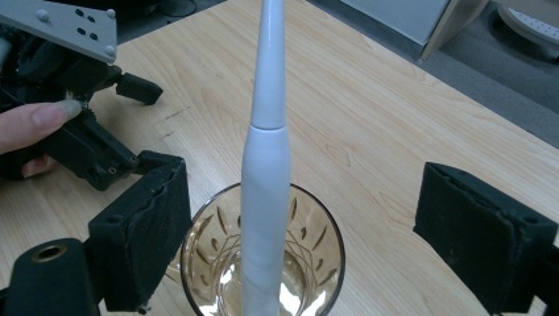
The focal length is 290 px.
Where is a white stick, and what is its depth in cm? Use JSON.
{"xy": [266, 163], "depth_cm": 12.5}
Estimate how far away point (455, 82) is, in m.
1.23
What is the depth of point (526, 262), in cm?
6.2
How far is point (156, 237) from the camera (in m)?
0.07
